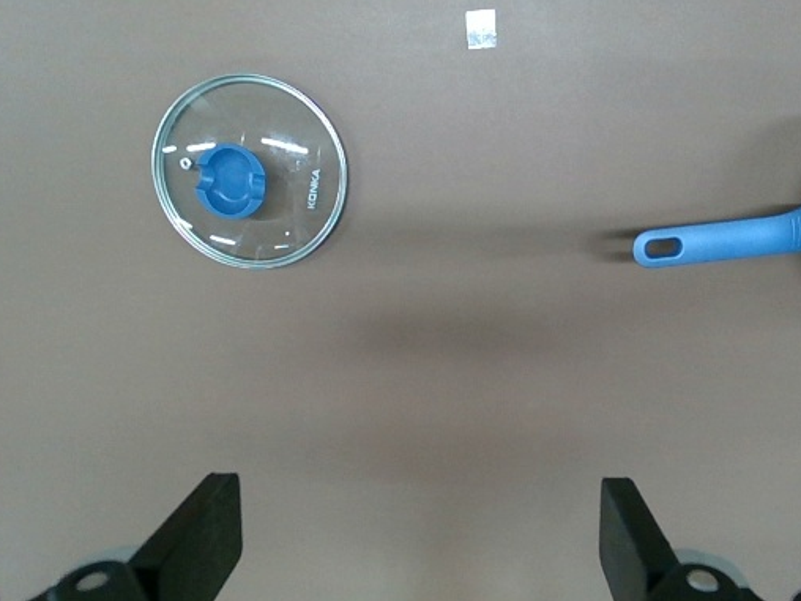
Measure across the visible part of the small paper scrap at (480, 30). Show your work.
Actual span ~ 3.2 cm
Opposite edges: (480, 10), (480, 49)
Span in pixels = 49 - 10 = 39 px
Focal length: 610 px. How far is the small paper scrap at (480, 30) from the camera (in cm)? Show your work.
Distance from the camera = focal length * actual span / span in pixels = 610 * 3.2 / 39 = 50.1 cm
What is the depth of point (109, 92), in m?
0.524
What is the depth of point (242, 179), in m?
0.492
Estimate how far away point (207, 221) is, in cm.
54.6
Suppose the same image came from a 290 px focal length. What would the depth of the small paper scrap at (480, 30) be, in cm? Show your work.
Distance from the camera = focal length * actual span / span in pixels = 290 * 3.2 / 39 = 23.8 cm
